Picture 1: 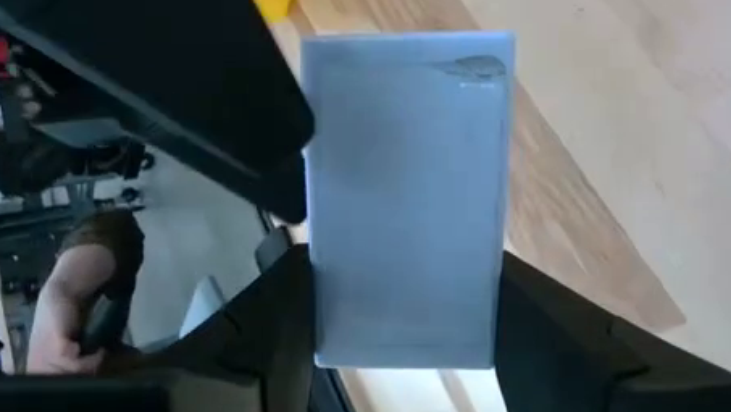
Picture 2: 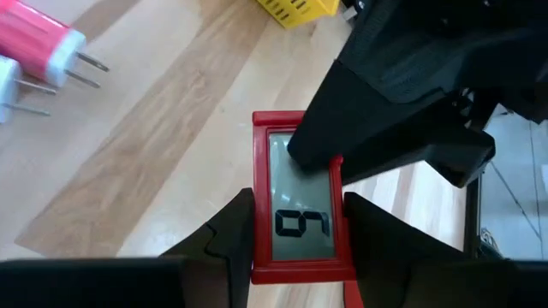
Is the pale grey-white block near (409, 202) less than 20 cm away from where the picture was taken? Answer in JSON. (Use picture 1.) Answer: {"estimate": true}
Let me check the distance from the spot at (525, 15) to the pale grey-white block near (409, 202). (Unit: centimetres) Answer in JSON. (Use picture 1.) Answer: {"estimate_cm": 14.7}
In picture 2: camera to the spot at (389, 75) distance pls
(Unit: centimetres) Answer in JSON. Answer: {"estimate_cm": 8.6}
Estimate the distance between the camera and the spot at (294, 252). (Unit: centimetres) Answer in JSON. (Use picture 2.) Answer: {"estimate_cm": 9.0}
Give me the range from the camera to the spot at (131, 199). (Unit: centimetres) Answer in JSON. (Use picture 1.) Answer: {"estimate_cm": 355.6}
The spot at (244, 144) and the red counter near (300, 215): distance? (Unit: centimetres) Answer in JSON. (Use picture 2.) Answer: {"estimate_cm": 15.2}
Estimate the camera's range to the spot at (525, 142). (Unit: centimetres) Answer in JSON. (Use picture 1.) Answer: {"estimate_cm": 21.5}
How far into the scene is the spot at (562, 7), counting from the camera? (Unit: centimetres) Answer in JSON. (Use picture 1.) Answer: {"estimate_cm": 19.0}
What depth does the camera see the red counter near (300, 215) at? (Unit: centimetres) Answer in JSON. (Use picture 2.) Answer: {"estimate_cm": 9.3}
